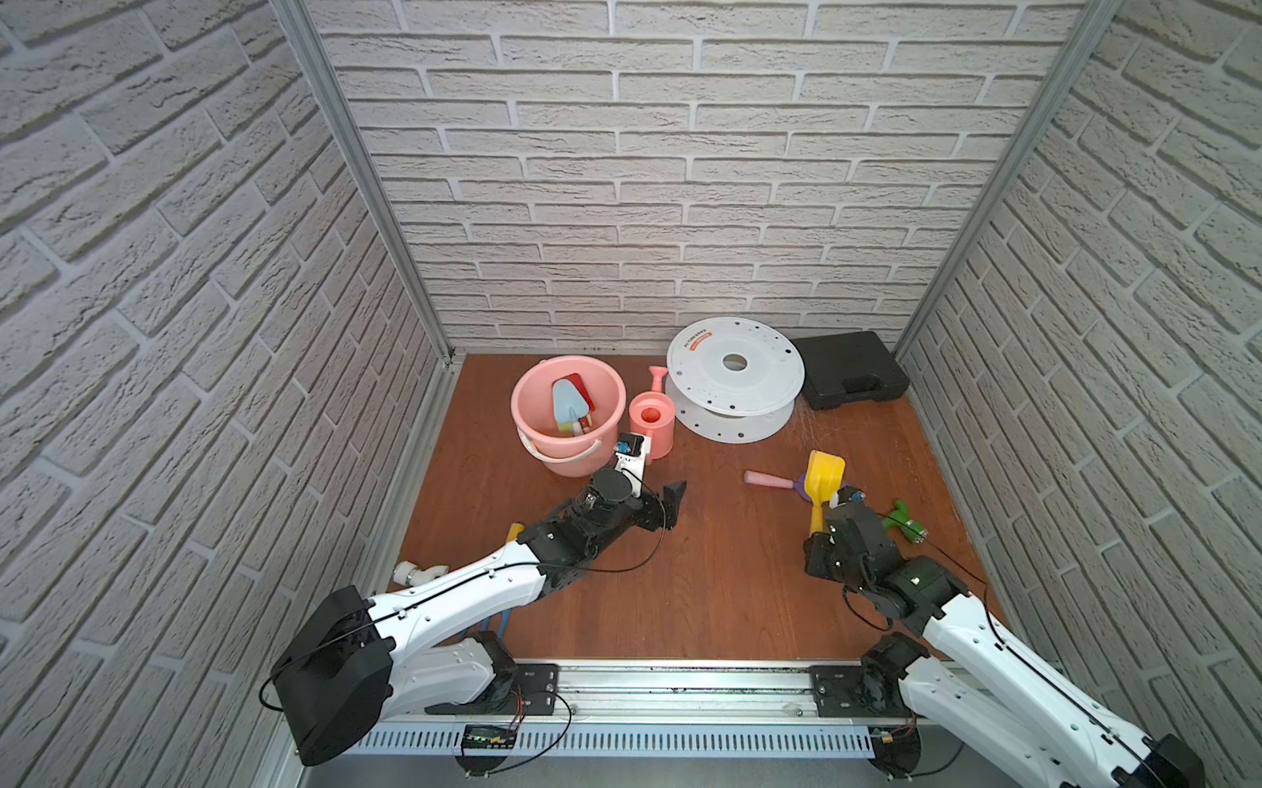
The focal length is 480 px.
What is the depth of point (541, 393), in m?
0.962
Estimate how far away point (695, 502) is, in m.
0.964
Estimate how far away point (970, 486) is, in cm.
99.4
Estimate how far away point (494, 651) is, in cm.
66.5
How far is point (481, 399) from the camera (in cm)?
115.1
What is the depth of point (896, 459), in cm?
103.6
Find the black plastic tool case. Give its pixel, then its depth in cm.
(844, 367), 111.0 cm
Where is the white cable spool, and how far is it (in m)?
(729, 381), 1.042 m
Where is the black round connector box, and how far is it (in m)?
(902, 745), 0.740 m
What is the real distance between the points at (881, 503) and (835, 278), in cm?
50.7
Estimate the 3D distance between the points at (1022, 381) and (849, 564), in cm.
51.2
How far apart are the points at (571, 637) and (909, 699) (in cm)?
51.0
